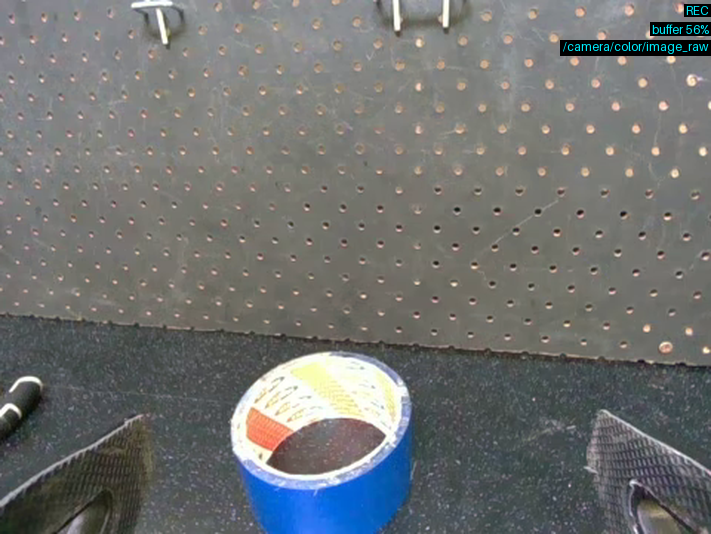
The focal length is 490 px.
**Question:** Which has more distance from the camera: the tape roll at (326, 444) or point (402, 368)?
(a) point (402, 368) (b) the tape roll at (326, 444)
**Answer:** a

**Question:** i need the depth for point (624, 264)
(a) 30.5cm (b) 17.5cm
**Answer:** a

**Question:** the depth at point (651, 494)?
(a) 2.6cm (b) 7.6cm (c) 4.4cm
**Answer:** b

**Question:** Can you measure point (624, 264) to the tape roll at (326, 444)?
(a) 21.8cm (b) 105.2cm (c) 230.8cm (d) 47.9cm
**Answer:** a

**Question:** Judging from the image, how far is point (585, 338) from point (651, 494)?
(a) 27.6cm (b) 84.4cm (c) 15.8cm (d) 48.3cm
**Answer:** a

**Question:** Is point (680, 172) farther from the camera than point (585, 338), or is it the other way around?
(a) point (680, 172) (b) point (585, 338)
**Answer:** b

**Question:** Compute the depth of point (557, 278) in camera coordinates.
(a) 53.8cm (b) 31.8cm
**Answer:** b

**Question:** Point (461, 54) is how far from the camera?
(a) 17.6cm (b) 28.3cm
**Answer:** b

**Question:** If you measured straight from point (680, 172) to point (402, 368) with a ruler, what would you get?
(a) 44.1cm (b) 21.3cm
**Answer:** b

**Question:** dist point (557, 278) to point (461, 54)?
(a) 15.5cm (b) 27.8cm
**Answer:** a

